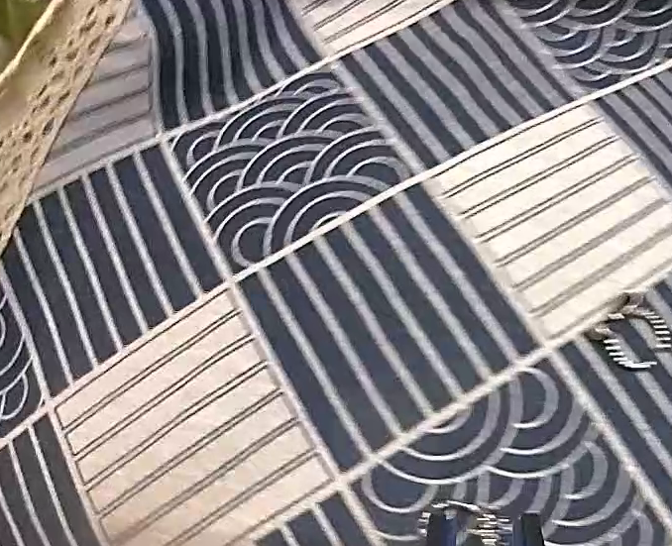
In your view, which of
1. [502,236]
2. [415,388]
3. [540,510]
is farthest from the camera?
[502,236]

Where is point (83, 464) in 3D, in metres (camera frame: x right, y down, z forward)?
(-0.085, 0.057, 0.181)

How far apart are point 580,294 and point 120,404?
15.6cm

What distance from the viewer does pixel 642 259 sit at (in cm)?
19.3

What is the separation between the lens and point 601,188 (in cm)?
20.6

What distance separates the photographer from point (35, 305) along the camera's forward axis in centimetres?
20.8

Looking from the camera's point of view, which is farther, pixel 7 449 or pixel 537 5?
pixel 537 5

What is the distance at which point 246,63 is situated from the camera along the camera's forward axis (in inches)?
9.80

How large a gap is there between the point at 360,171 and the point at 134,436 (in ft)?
0.39

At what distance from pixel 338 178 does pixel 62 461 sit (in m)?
0.14

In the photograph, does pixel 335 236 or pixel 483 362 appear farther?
pixel 335 236

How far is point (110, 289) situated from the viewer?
210 mm

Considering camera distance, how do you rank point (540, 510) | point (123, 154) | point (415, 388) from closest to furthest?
point (540, 510), point (415, 388), point (123, 154)

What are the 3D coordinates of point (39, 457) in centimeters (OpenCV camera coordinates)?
(-10.4, 5.6, 18.5)

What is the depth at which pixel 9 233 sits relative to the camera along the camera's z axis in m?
0.20

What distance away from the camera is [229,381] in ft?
0.62

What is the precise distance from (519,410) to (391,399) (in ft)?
0.13

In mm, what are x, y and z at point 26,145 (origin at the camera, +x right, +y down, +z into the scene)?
(-112, -49, 196)

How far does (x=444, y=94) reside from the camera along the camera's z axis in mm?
234

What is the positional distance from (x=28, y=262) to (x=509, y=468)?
183mm

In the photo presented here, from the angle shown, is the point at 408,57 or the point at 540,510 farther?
the point at 408,57

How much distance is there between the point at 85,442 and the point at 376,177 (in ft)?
0.44

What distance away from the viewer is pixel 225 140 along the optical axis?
236 millimetres
